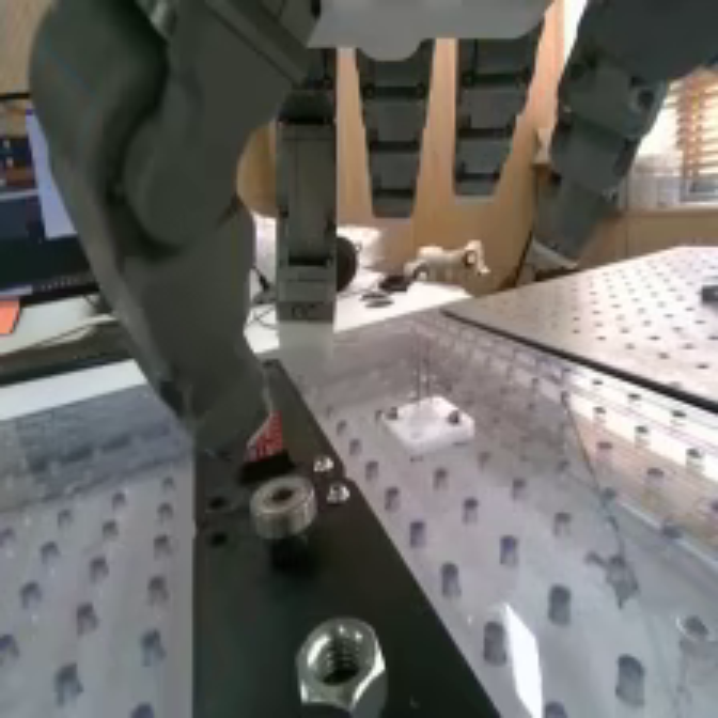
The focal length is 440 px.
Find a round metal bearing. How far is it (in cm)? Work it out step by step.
Pixel: (286, 508)
Endpoints: (251, 518), (315, 496)
Size in the image = √((315 − 251)² + (518 − 496)²) = 68 px
Physical size ≈ 2.2 cm
Distance = focal length × physical size / size in the image = 440 × 2.2 / 68 = 14.2 cm
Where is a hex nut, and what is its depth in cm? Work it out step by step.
Pixel: (341, 665)
Endpoints: (296, 668), (386, 668)
Size in the image = 386 − 296 = 90 px
Physical size ≈ 1.9 cm
Distance = focal length × physical size / size in the image = 440 × 1.9 / 90 = 9.3 cm
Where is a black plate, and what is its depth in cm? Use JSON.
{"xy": [408, 594], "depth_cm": 13.3}
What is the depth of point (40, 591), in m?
0.171
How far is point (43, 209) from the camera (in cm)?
88.4
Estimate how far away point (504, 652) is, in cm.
12.1
